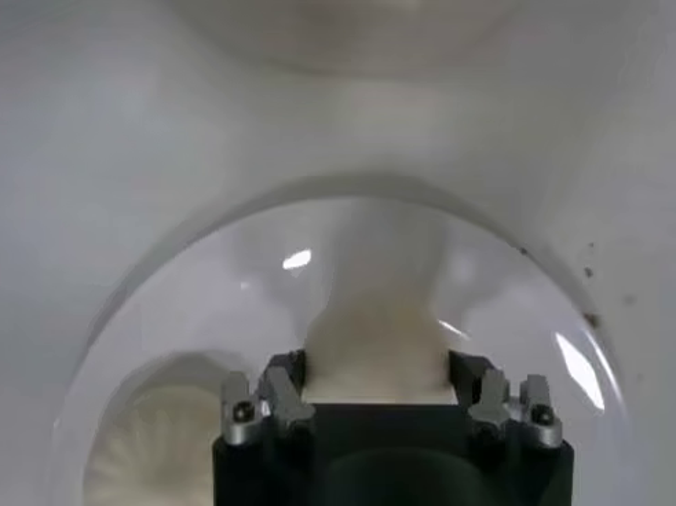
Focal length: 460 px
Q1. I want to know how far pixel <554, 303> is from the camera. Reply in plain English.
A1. That's 26 cm.

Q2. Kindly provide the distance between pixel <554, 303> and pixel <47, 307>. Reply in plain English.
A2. 29 cm or so.

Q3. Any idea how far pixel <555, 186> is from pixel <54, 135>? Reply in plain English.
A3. It's about 30 cm.

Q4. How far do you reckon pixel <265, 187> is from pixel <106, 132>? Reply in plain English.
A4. I get 10 cm.

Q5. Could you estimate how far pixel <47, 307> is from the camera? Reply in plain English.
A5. I'd say 26 cm.

